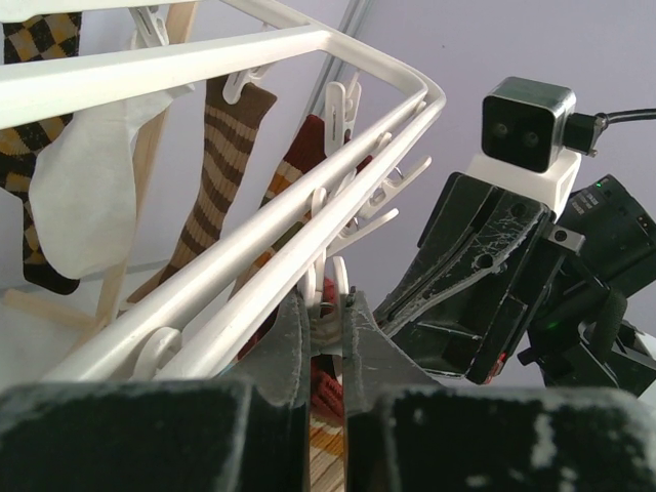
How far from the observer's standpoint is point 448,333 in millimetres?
227

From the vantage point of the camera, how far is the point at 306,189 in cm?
15.2

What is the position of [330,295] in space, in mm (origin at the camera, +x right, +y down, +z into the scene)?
(1, 16, 138)

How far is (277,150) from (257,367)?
0.89 m

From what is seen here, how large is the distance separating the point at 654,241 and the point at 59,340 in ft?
2.30

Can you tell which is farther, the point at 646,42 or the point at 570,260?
the point at 646,42

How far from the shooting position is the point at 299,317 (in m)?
0.12

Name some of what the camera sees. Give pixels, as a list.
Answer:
- hanger (155,65)

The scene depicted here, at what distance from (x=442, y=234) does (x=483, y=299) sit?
41 millimetres

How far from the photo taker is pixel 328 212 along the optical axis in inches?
5.78

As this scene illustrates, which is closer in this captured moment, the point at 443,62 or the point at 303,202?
the point at 303,202

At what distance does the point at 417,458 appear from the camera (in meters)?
0.03

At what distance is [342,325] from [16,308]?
70.7 cm

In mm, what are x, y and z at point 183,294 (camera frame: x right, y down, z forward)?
(-34, 12, 105)

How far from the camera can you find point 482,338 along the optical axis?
23.0 centimetres

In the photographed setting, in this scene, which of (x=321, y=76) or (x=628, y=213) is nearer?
(x=628, y=213)

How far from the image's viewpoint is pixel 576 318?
30.6 cm

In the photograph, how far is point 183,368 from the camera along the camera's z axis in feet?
0.29
